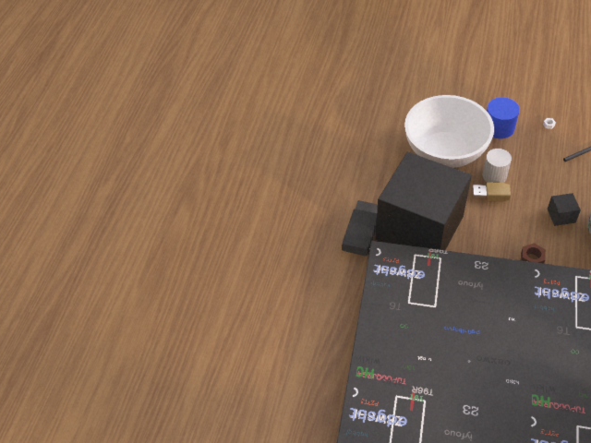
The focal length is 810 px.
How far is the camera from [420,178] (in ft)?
2.295

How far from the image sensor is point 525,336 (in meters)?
0.643

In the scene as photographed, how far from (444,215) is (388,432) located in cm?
18.5

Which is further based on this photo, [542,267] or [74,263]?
[74,263]

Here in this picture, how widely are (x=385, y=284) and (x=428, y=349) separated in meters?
0.067

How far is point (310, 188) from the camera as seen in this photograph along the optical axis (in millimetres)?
776

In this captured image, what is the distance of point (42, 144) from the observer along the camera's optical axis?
32.56 inches

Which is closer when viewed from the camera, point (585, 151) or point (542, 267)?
point (542, 267)

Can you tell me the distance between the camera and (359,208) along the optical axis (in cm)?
74.7

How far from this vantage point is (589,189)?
76.0 centimetres

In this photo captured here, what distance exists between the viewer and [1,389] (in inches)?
26.09

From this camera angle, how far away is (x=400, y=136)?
0.811m

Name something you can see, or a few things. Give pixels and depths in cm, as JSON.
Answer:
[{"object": "cube", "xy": [422, 204], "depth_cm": 68.3}, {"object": "nut", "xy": [534, 251], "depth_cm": 71.6}, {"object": "block", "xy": [563, 209], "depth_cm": 72.3}, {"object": "cylinder", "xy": [503, 116], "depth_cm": 78.4}]

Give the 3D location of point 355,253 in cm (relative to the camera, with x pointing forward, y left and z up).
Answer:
(72.8, -5.3, -2.9)

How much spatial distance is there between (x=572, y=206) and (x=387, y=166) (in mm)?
174

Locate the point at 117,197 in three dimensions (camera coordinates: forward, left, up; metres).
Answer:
(0.780, 0.172, 0.024)

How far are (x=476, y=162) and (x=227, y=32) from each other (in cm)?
32.5
